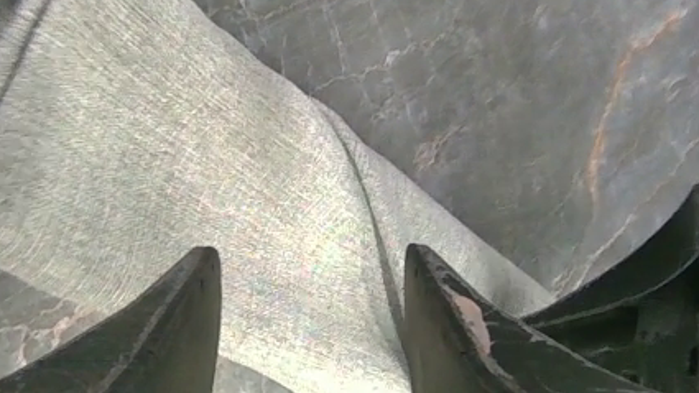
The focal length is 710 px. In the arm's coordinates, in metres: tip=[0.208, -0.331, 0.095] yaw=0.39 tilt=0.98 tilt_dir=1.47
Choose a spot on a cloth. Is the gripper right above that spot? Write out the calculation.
Cloth: pixel (111, 143)
Spot straight below the gripper: (189, 232)
Gap right in the image ~ -0.023 m
Gap up in the image ~ 0.026 m
Image right, in the arm's axes = (cos(yaw), sin(yaw)) = (cos(0.39), sin(0.39)) = (0.925, 0.380)
Image up, in the arm's axes = (-sin(yaw), cos(yaw)) = (-0.380, 0.925)
Move = gap right * image right + gap up * image up = -0.023 * (0.925, 0.380) + 0.026 * (-0.380, 0.925) = (-0.031, 0.015) m
Goal = tip + move = (0.208, -0.331) + (-0.031, 0.015) = (0.177, -0.316) m
Length of the move = sqrt((-0.031)**2 + 0.015**2) = 0.034 m
Lined up (within 0.02 m)? 0.034 >= 0.02, so no
